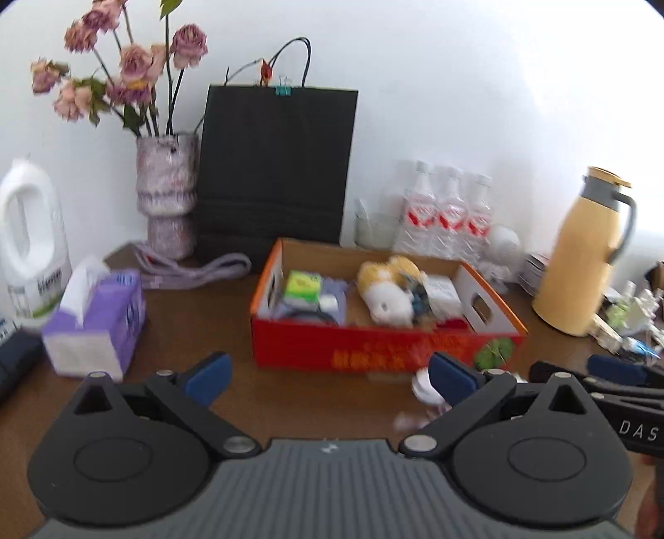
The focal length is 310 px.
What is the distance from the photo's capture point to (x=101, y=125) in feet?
1.636

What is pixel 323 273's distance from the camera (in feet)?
1.689

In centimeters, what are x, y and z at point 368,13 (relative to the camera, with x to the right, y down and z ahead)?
(7.1, -49.5, 42.1)

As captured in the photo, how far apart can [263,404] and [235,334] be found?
4.67 inches

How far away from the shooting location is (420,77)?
47.6 centimetres

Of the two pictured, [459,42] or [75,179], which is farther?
[75,179]

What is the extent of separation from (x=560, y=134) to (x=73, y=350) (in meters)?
0.911

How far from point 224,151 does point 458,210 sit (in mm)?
425

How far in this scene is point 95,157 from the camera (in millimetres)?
531

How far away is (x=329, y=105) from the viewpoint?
1.362 feet

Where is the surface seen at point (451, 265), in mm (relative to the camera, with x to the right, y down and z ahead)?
(211, -21, 514)

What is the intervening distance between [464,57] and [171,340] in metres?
0.688

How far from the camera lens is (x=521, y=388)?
0.080 metres

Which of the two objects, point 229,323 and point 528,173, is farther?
point 528,173

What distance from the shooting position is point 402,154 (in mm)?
544

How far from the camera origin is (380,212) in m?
0.596

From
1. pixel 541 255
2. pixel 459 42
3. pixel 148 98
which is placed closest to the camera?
pixel 148 98

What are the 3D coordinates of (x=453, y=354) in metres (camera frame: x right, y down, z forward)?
(0.138, 0.087, 0.324)

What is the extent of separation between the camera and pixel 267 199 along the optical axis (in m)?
0.480

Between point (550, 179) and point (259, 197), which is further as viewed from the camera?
point (550, 179)

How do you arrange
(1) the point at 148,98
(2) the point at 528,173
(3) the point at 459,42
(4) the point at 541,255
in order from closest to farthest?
(1) the point at 148,98 < (3) the point at 459,42 < (2) the point at 528,173 < (4) the point at 541,255

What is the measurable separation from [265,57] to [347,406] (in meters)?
0.584

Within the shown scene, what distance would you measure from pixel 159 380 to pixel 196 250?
47.6 centimetres
